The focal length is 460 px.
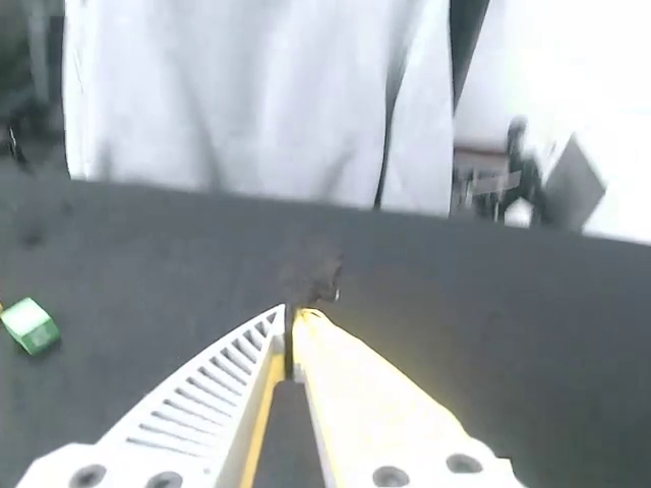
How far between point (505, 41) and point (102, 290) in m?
1.69

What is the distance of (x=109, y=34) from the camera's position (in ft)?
1.94

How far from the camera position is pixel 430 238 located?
54.4cm

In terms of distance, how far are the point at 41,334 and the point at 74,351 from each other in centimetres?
3.2

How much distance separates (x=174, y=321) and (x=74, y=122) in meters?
0.39

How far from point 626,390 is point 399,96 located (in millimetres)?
480

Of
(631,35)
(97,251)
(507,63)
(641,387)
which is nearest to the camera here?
(641,387)

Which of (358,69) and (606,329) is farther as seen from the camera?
(358,69)

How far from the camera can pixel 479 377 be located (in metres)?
0.42

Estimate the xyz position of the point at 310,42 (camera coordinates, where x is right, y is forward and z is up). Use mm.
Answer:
(-5, 619, 262)

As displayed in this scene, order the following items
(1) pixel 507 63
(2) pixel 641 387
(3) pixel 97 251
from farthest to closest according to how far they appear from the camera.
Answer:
(1) pixel 507 63, (3) pixel 97 251, (2) pixel 641 387

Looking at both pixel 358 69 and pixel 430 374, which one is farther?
pixel 358 69

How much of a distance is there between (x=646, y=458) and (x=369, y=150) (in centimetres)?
51.4

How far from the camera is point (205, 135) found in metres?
0.71

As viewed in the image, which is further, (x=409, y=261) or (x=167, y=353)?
(x=409, y=261)

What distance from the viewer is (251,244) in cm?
52.4

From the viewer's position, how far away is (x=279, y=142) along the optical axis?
71.1cm

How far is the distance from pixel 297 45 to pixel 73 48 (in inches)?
11.43

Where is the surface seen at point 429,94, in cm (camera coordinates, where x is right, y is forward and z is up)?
(17.4, 70.1, 21.8)

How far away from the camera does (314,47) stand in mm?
623

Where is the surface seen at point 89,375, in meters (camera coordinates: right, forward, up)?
(-0.199, 0.409, -0.121)

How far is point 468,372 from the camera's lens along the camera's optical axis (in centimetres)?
42.7

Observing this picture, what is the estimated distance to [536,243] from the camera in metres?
0.54
